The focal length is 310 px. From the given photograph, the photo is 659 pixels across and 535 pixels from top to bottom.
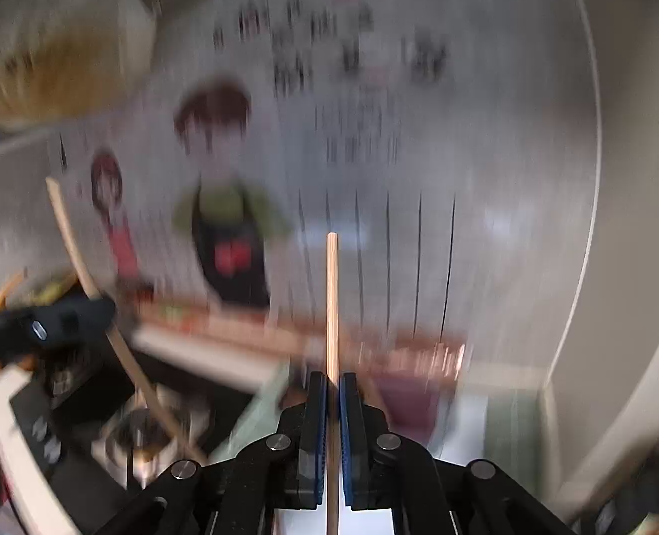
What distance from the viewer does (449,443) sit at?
35.6 cm

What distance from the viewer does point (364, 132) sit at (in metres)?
0.341

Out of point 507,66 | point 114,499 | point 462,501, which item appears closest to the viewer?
point 462,501

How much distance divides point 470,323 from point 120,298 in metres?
0.890

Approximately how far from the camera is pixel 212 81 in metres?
0.380

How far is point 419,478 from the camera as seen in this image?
59mm

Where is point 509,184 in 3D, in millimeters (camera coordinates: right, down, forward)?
(201, -99, 298)

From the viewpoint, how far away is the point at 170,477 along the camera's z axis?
55 mm

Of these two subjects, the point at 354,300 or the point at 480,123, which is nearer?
the point at 480,123

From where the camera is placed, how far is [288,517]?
11.05 inches

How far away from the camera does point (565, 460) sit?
0.730 feet

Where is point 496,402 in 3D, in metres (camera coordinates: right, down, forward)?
(0.262, 0.204, 0.396)

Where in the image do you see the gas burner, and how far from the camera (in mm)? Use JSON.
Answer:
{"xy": [144, 436], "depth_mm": 363}

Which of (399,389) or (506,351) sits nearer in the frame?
(399,389)

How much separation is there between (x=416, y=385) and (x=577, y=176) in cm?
32.1

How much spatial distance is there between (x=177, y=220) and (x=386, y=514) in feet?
1.897

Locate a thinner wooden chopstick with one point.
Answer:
(333,306)

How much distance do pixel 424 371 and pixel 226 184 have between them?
0.419 m

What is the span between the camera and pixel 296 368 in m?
0.388
